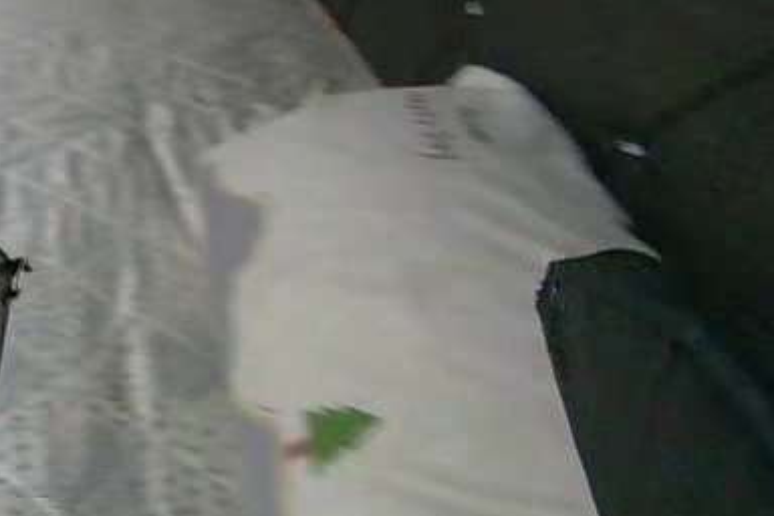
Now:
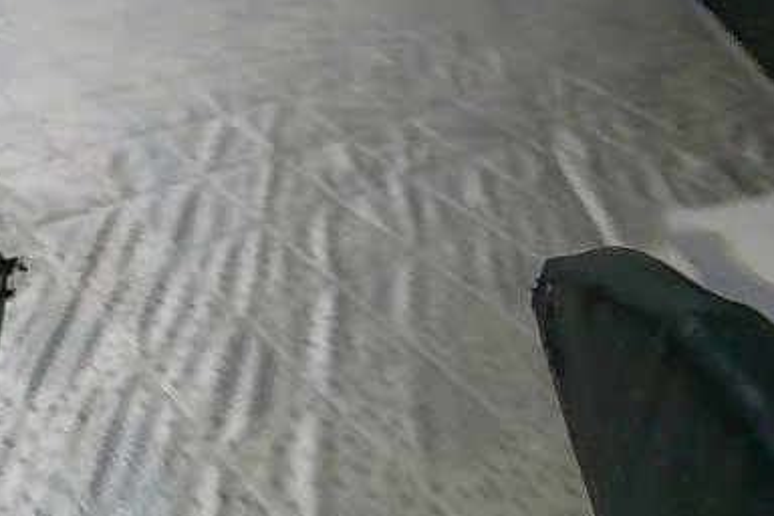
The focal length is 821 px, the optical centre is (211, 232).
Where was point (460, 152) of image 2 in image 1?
[54, 140]
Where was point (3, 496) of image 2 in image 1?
out of view
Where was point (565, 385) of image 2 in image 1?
on the gripper
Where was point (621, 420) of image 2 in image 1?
on the gripper
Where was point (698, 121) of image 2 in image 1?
[274, 76]
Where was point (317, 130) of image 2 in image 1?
out of view
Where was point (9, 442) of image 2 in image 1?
out of view
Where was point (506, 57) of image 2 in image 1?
[114, 49]
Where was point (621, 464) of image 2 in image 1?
on the gripper
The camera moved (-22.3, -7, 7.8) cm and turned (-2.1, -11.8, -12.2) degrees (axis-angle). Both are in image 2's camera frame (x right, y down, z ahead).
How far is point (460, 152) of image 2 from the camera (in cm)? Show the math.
Same point in image 1: (54, 140)
Lens distortion: small
Without the rotation = (54, 140) rotated by (2.1, 11.8, 12.2) degrees = (249, 98)
Shift in x = 249 - 460 = -211 px
Pixels from centre = 249 - 211 = 38 px
Depth = (focal length * move right - pixels from centre * move ahead) / shift = (821 * (-22.3) - 38 * 7.8) / (-211) = (-18308.3 - 296.4) / (-211) = -18604.7 / (-211) = 88.2 cm
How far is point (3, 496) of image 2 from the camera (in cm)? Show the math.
Same point in image 1: out of view, so can't triangulate
Depth: about 50.9 cm
